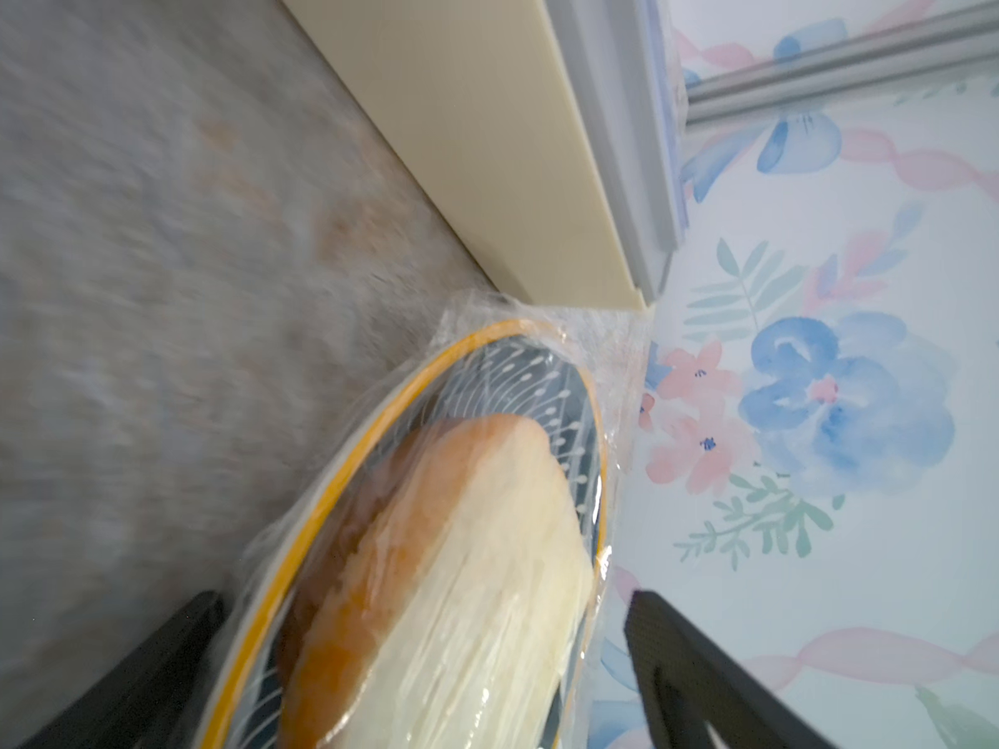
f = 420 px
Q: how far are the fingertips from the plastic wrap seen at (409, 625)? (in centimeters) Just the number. 0.8
